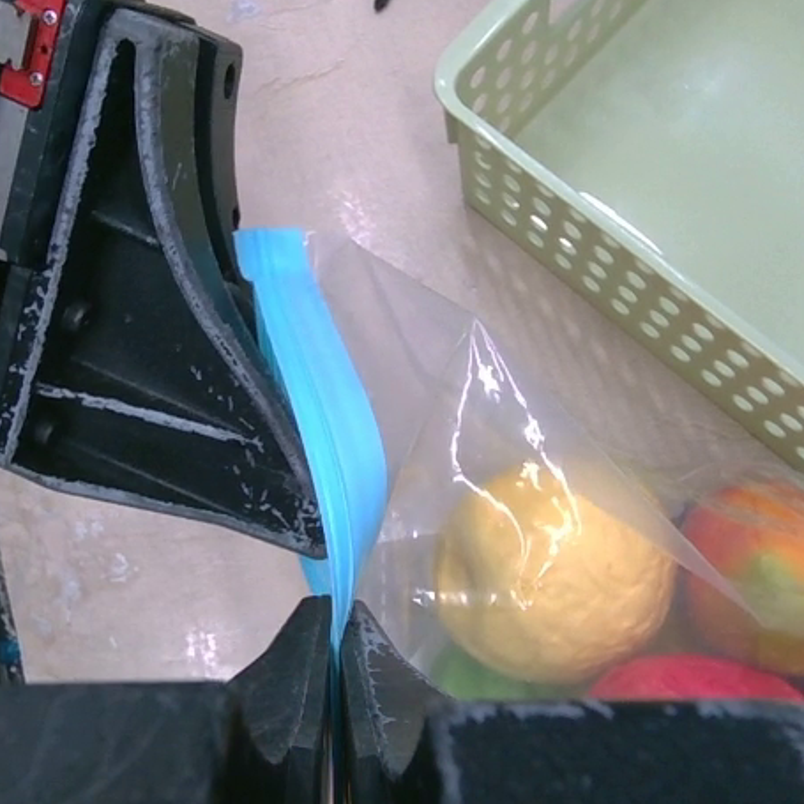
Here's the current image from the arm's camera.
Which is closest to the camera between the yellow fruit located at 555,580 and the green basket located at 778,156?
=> The yellow fruit.
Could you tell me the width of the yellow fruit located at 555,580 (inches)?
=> Approx. 2.5 inches.
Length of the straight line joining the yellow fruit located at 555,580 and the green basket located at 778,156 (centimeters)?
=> Approx. 23.4 centimeters.
